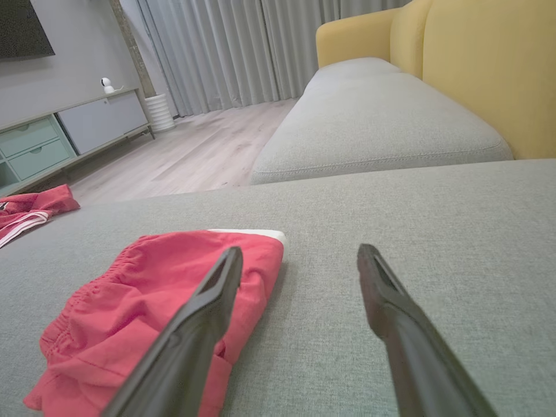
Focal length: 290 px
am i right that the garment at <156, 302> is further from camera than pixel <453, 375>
Yes.

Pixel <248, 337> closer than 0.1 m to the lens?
No.

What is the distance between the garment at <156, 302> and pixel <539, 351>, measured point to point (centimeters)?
About 23.7 cm.

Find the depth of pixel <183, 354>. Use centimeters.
6.5 cm or so.

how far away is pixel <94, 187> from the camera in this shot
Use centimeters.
Around 199.4 cm.

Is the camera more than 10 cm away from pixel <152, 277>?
Yes.

